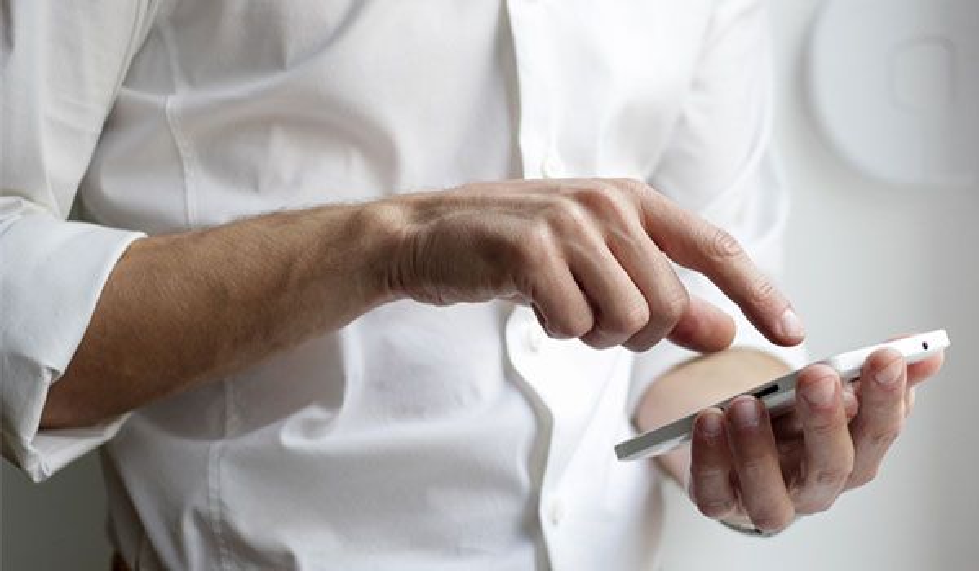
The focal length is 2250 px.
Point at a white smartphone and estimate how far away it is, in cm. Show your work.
Pixel: (779, 392)
Edge pixels: (615, 454), (945, 333)
Size in pixels = √((945 - 615)² + (454 - 333)²) = 351 px
True size ≈ 13.3 cm
Depth = focal length · true size / size in pixels = 2250 · 13.3 / 351 = 85.3 cm
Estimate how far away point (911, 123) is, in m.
1.203
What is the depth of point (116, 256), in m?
0.857
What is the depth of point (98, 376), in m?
0.863
